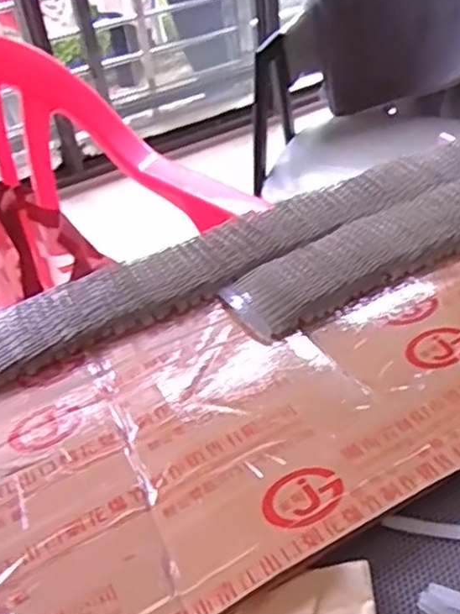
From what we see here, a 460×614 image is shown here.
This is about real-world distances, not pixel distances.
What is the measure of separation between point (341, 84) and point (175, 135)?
3.276 feet

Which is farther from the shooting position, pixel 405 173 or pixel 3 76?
pixel 3 76

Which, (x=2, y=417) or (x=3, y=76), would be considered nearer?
(x=2, y=417)

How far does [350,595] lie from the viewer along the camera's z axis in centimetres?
32.8

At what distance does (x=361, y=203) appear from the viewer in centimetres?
57.4

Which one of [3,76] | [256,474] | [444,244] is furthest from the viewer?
[3,76]

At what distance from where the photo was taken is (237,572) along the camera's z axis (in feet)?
1.105

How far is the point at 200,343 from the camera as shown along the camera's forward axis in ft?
1.560

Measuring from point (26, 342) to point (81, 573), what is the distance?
0.180 metres

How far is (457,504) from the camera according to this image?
37.0cm

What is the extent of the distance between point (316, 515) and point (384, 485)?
0.135 feet

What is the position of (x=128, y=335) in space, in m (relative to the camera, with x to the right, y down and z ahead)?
(-0.073, 0.021, 0.490)

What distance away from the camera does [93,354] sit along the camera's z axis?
1.575 feet

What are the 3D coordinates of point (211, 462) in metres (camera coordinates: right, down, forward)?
(-0.010, 0.091, 0.391)

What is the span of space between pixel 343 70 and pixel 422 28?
0.181 metres

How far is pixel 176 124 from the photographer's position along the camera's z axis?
2.381 metres

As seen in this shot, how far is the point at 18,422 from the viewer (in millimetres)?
435

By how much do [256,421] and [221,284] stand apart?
0.448ft

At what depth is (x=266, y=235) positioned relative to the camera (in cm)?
53.5

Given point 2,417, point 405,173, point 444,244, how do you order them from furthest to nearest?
point 405,173 → point 444,244 → point 2,417

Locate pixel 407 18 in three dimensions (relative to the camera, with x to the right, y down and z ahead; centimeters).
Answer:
(36.3, -58.9, 135.5)

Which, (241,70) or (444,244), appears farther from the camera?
(241,70)

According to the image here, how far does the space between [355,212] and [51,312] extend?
0.857 feet
